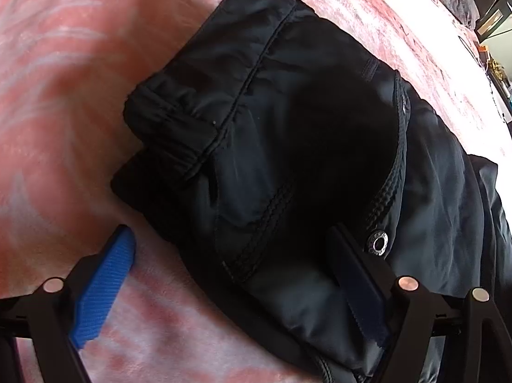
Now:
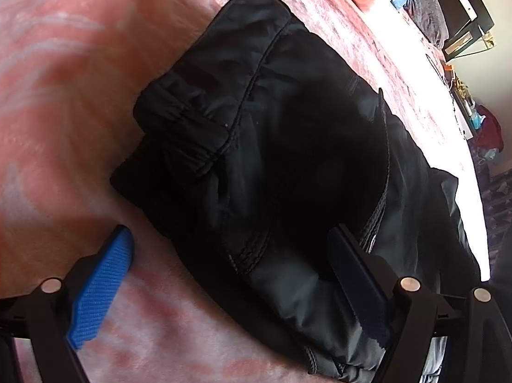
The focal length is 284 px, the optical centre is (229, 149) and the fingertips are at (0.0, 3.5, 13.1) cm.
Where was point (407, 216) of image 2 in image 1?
[439, 210]
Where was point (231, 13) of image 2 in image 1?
[228, 5]
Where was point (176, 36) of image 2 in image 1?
[180, 36]
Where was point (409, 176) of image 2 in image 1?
[441, 165]
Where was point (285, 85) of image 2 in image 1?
[292, 75]
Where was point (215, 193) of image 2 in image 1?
[206, 196]
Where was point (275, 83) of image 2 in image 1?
[280, 73]
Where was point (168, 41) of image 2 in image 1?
[171, 42]
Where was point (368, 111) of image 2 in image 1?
[390, 97]
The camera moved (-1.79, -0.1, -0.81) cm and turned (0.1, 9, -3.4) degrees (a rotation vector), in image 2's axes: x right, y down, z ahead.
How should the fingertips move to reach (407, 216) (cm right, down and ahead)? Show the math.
In image 1: (439, 210)
Lens distortion: too large to triangulate
Depth ≈ 16.5 cm
Right of the camera ≈ 12.4 cm
Down from the camera ≈ 4.6 cm
From the fingertips = (right, down, depth) - fingertips = (12.4, 4.6, 16.5) - (0.0, 3.5, 13.1) = (12.4, 1.1, 3.4) cm
Between the fingers? no
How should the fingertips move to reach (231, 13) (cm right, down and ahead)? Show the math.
In image 1: (228, 5)
Lens distortion: large, but it mostly cancels out here
Corrected for the turn = (228, 5) rotated by (-0.1, -9, 3.4) degrees = (192, 3)
Disparity in x = 192 - 231 = -39 px
Pixels from centre = 192 - 229 = -37 px
Depth = (focal length · move right - pixels from centre · move ahead) / disparity = (284 · (-1.79) - (-37) · (-0.81)) / (-39) = (-508.36 - 29.97) / (-39) = -538.33 / (-39) = 13.8 cm
Right of the camera ≈ 0.1 cm
Down from the camera ≈ -7.3 cm
From the fingertips = (right, down, depth) - fingertips = (0.1, -7.3, 13.8) - (0.0, 3.5, 13.1) = (0.1, -10.8, 0.7) cm
Between the fingers? no
